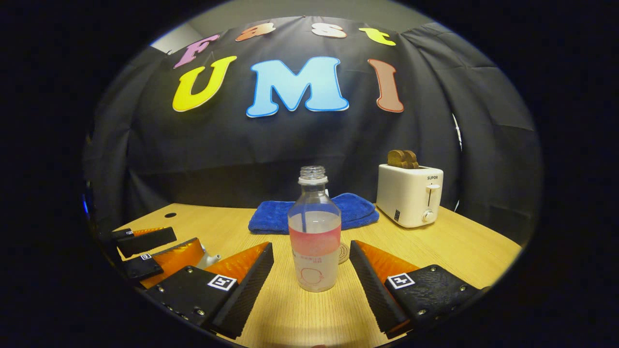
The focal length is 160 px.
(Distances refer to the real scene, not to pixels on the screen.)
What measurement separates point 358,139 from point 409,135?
0.250 meters

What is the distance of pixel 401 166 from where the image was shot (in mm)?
363

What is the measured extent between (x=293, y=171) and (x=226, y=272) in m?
0.443

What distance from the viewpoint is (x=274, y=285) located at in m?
0.177

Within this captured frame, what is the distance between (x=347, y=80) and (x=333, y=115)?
19.2 cm

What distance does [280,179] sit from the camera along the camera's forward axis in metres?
0.512

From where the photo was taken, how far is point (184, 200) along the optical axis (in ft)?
1.695

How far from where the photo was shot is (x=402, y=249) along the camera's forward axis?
0.242 metres

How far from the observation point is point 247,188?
0.517 metres

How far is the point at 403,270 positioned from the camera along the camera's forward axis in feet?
0.249

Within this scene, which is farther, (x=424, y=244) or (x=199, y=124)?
(x=199, y=124)

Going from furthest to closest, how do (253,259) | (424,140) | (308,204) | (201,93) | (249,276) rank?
(424,140) > (201,93) > (308,204) > (253,259) > (249,276)

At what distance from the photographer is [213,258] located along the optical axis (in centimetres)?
16.4

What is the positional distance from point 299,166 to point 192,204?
1.704 feet

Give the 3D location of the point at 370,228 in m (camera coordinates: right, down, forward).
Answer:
(0.155, 0.149, 0.356)

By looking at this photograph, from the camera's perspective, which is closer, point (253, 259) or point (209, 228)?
point (253, 259)

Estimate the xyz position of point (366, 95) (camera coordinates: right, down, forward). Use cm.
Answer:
(21.1, -35.6, 48.0)

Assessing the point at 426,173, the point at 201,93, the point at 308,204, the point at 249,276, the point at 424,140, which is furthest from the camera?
the point at 424,140

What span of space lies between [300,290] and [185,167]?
0.650m

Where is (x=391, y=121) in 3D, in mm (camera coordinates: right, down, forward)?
(318, -253, 506)

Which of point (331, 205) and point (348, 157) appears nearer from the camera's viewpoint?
point (331, 205)

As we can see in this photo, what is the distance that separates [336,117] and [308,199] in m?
0.434

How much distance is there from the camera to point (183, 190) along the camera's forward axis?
506 millimetres
